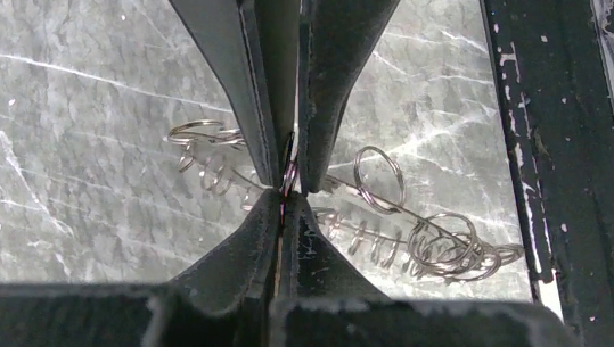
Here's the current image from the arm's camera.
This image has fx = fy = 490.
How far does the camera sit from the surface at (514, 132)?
The surface at (514, 132) sits about 30.6 centimetres away.
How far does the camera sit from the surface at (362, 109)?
The surface at (362, 109) sits about 32.3 centimetres away.
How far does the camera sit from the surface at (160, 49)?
The surface at (160, 49) sits about 35.1 centimetres away.
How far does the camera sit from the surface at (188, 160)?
The surface at (188, 160) sits about 34.1 centimetres away.
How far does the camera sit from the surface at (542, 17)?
The surface at (542, 17) sits about 30.5 centimetres away.
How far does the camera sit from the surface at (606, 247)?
The surface at (606, 247) sits about 29.1 centimetres away.
